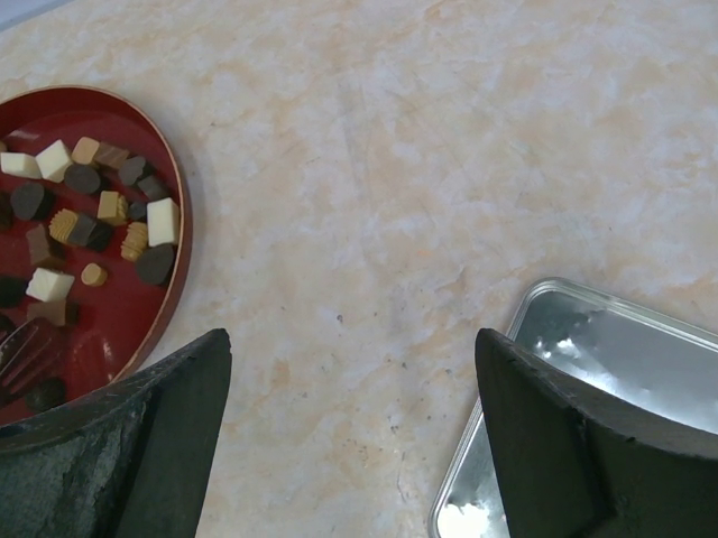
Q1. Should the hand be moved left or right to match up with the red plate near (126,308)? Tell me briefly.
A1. Hmm, left.

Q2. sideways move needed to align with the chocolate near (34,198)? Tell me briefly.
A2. Roughly 0.276 m to the left for the chocolate near (34,198).

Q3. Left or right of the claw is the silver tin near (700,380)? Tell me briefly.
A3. Right, I think.

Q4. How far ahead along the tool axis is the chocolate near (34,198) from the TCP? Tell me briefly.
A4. Looks like 0.230 m.

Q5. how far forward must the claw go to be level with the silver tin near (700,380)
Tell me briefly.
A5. About 0.054 m.

